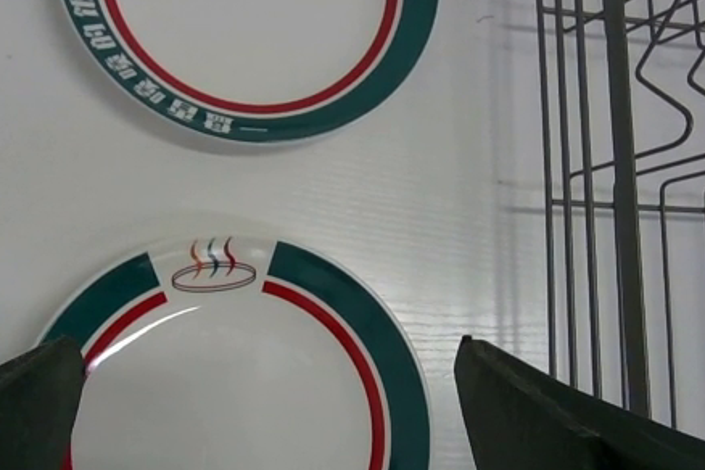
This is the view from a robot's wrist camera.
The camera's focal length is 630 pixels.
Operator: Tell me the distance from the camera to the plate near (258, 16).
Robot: 332 mm.
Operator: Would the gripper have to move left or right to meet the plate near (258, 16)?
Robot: Left.
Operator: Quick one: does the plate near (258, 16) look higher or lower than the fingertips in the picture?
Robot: Higher.
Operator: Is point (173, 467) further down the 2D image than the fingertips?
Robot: Yes.
